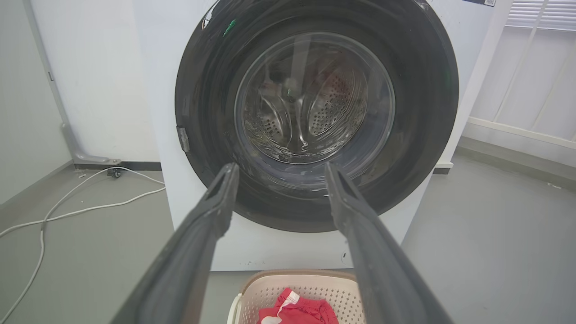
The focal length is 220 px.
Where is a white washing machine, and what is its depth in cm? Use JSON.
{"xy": [297, 84], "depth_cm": 43.8}
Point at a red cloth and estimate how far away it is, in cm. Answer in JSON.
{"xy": [294, 309], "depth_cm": 48.1}
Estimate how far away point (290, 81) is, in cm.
43.4
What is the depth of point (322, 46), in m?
0.380
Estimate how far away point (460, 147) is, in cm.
150.6
